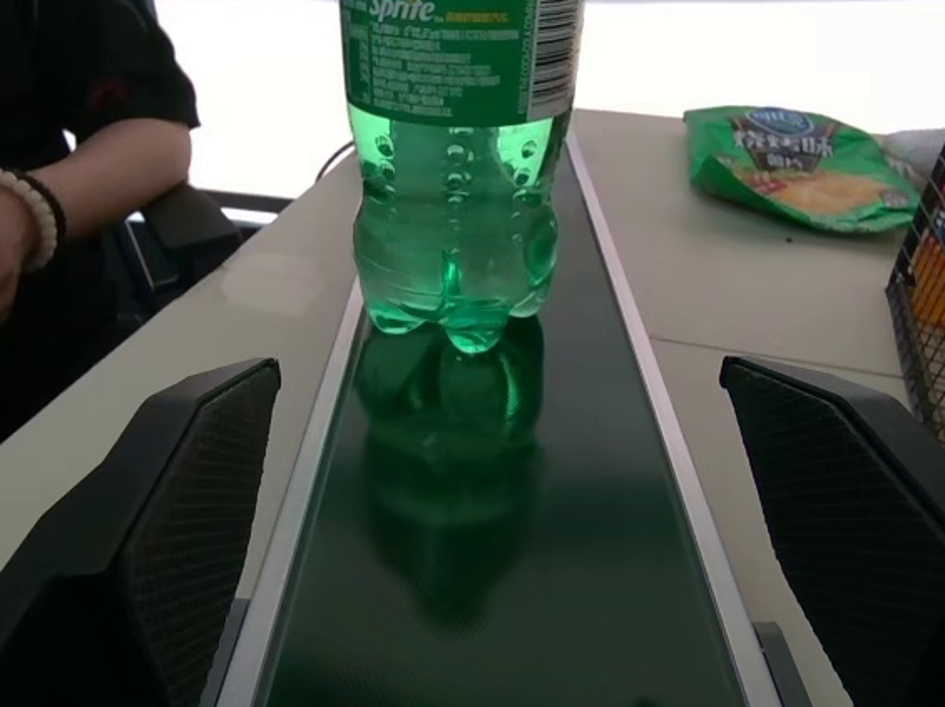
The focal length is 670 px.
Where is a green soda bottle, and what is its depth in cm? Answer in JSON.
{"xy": [462, 2], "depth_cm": 16.0}
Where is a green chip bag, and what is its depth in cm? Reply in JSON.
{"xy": [807, 169], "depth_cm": 45.3}
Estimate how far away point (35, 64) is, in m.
0.64
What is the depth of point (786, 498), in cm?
8.4
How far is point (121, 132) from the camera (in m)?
0.63
